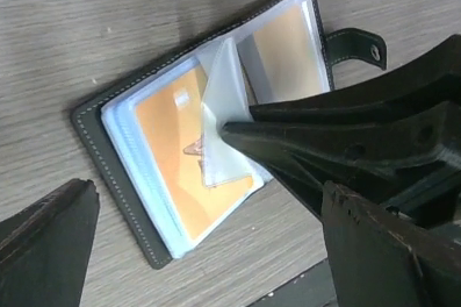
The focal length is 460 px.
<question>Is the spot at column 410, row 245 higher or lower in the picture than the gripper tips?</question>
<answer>lower</answer>
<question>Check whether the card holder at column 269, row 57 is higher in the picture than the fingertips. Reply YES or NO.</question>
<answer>YES</answer>
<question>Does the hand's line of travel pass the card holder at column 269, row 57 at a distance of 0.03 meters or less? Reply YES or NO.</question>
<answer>NO</answer>
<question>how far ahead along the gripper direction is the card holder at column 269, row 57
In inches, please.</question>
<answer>4.5</answer>
